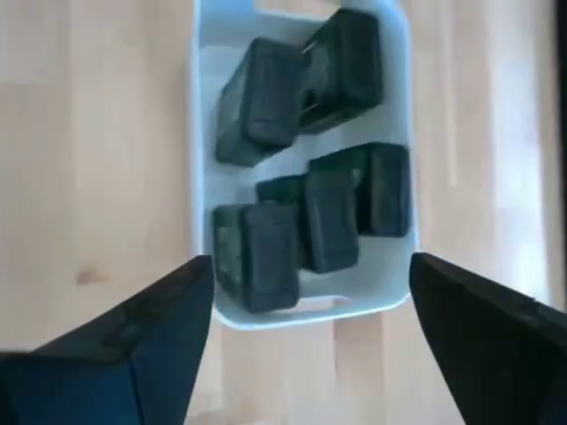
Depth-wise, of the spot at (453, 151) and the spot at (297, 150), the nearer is the spot at (297, 150).
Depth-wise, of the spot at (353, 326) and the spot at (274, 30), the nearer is the spot at (274, 30).
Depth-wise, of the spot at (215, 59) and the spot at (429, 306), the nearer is the spot at (429, 306).
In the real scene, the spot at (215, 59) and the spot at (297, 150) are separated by 8.9 cm, point to point.
